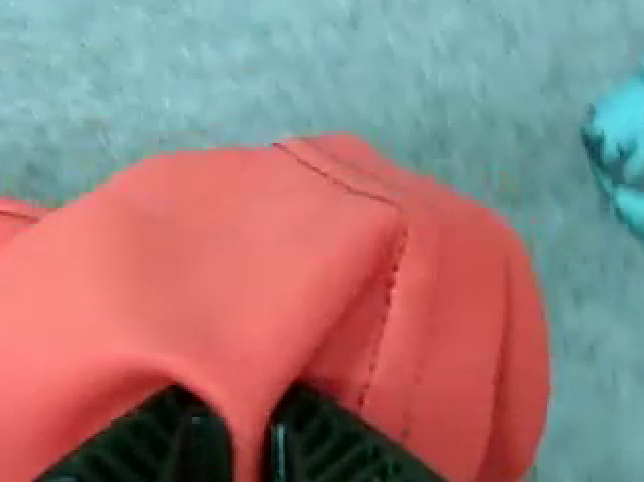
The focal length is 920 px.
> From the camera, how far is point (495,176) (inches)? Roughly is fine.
15
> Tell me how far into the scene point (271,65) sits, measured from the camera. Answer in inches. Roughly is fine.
15
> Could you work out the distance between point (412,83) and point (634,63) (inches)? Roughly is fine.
4
